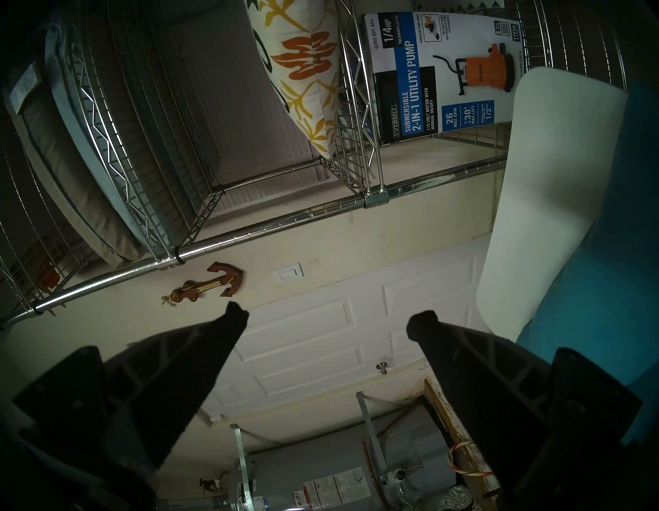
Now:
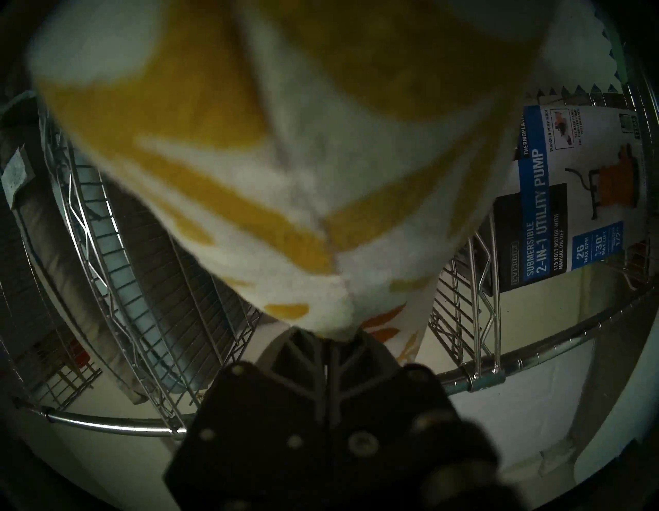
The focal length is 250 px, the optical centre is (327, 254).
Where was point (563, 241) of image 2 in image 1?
[433, 108]
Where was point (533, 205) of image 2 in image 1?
[406, 80]
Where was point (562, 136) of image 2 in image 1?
[430, 33]
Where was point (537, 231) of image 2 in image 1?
[411, 98]
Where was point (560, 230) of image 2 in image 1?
[430, 100]
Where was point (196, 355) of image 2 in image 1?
[168, 214]
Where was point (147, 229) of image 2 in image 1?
[124, 113]
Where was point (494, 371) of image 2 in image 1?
[381, 192]
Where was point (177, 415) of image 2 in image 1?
[161, 242]
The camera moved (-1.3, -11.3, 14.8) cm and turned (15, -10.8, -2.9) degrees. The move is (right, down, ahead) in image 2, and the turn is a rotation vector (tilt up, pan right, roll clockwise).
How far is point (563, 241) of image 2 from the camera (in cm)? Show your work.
In image 1: (433, 108)
Lens distortion: too large to triangulate
Estimated depth: about 25.2 cm
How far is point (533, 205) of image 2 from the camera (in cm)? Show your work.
In image 1: (406, 80)
Lens distortion: too large to triangulate
Estimated depth: about 24.2 cm
